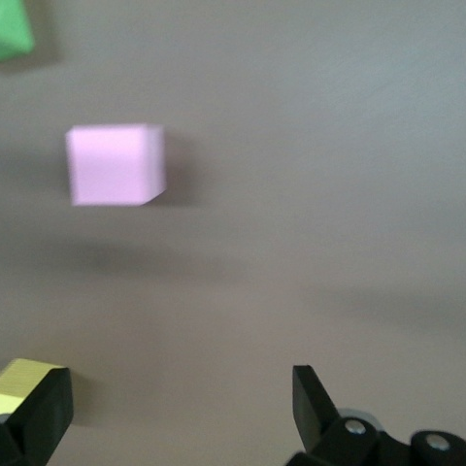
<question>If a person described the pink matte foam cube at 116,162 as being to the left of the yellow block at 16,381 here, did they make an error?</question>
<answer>yes</answer>
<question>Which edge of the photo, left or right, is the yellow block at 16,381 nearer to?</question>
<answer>left</answer>
